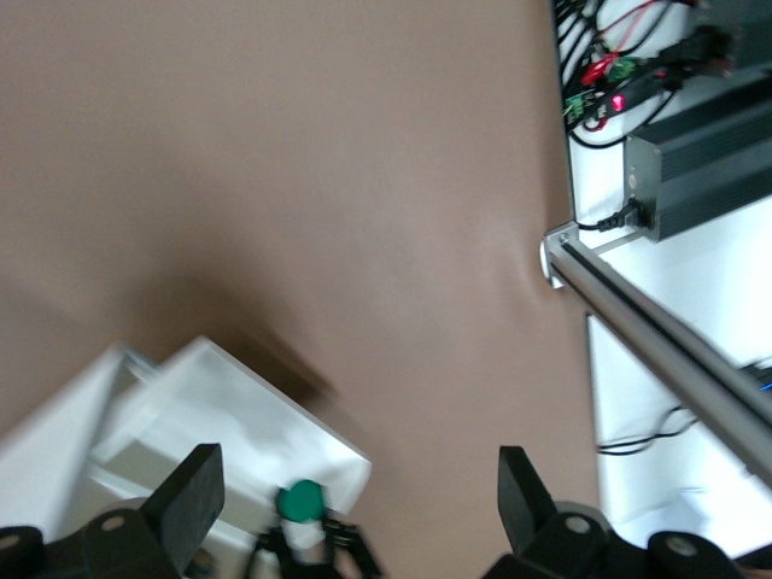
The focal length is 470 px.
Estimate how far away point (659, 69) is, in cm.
43.7
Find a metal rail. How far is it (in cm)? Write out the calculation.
Location: (651, 350)
Endpoints: (650, 371), (691, 327)
Span in the image = √((691 - 650)² + (371 - 327)²) = 60 px
Real span ≈ 4.8 cm
Distance = focal length · real span / span in the image = 470 · 4.8 / 60 = 37.6 cm
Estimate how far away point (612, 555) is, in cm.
10.0
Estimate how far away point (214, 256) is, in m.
0.48
